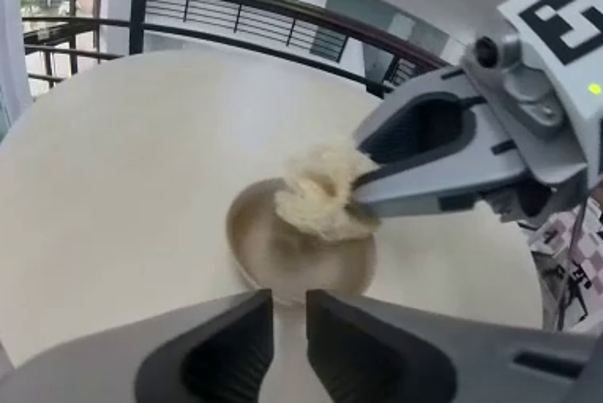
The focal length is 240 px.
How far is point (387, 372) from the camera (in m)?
0.06
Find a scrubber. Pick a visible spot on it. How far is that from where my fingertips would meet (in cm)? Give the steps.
Where the fingertips would meet: pixel (305, 284), depth ~ 11.0 cm
Scrubber: pixel (324, 196), depth ~ 13.3 cm
Ahead = object depth - fingertip depth = 13.3 - 11.0 = 2.3 cm
Right of the fingertips ~ 1.2 cm
Down from the fingertips ~ -4.1 cm
Distance = sqrt(ahead**2 + right**2 + down**2) = sqrt(2.3**2 + 1.2**2 + (-4.1)**2) = 4.9 cm
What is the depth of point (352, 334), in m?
0.07
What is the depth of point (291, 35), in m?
5.93
